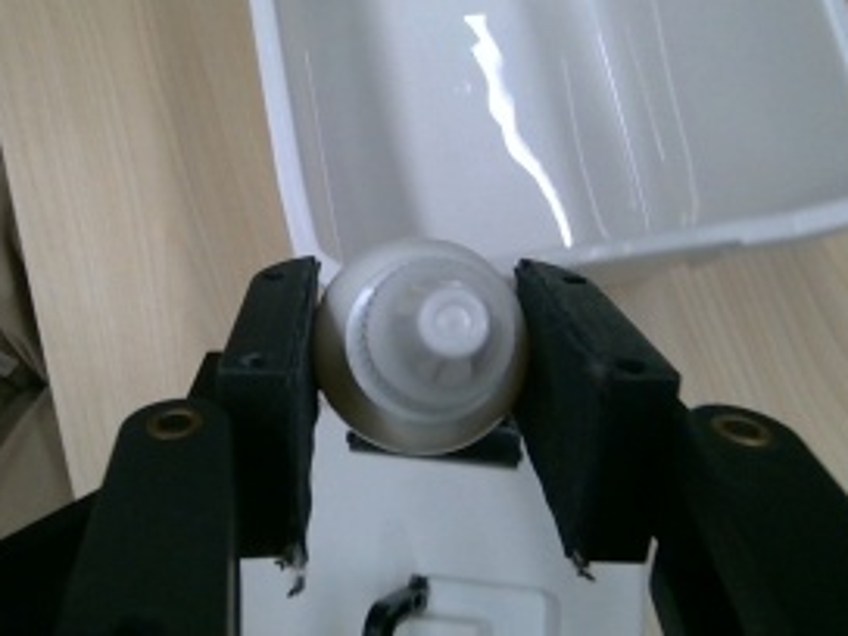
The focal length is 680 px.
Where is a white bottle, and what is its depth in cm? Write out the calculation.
Location: (419, 319)
Edges: (420, 241), (420, 453)
Span in pixels = 453 - 241 = 212 px
Physical span ≈ 2.8 cm
Distance from the camera = focal length * physical span / span in pixels = 680 * 2.8 / 212 = 9.0 cm
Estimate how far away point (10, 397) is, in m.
0.436
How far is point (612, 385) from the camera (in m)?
0.071
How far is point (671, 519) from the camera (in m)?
0.070
